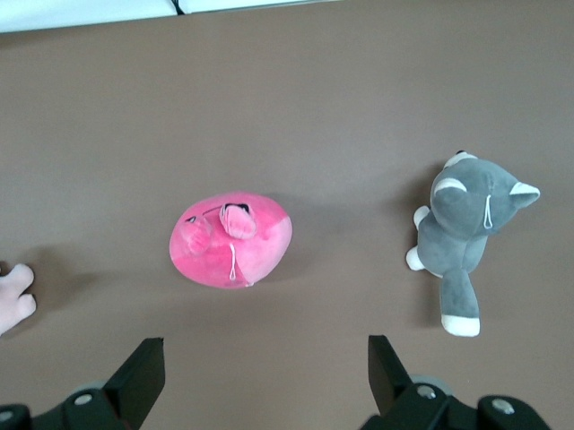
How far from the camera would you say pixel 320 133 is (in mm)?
609

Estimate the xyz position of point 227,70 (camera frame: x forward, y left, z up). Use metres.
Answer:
(0.609, 0.109, 0.258)

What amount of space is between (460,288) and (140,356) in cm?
49.3

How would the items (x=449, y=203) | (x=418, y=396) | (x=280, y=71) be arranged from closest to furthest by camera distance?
(x=418, y=396)
(x=449, y=203)
(x=280, y=71)

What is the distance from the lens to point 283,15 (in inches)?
23.84

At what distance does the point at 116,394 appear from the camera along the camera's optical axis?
0.113 meters

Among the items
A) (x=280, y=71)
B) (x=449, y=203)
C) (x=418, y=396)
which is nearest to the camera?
(x=418, y=396)

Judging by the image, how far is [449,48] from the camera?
1.973ft

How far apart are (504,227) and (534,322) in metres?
0.178

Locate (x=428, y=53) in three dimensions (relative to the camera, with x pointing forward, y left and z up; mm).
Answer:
(602, -243, 286)

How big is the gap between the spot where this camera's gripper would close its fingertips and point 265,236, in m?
0.320

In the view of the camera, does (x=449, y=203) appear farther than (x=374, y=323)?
No

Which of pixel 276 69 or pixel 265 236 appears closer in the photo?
pixel 265 236

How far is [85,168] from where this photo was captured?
61.7 centimetres

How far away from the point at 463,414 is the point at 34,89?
77.8 cm

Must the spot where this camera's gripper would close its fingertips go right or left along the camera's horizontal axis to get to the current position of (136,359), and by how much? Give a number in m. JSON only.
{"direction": "left", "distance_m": 0.046}

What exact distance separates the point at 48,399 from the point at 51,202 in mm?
362

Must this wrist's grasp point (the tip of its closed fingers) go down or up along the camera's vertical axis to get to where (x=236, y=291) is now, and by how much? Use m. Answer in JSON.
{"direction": "down", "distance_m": 0.074}

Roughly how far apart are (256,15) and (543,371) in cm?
81.0

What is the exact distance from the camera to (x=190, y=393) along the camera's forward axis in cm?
62.4

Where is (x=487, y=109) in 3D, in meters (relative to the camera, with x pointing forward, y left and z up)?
(0.603, -0.347, 0.187)

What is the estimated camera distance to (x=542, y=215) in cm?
60.5

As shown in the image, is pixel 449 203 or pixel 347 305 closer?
pixel 449 203

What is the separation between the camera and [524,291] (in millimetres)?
609

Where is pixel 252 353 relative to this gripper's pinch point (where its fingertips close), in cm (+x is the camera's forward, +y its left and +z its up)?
(45.7, 5.5, -18.6)

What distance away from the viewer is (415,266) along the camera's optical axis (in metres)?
0.597

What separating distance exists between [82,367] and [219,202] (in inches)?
16.94
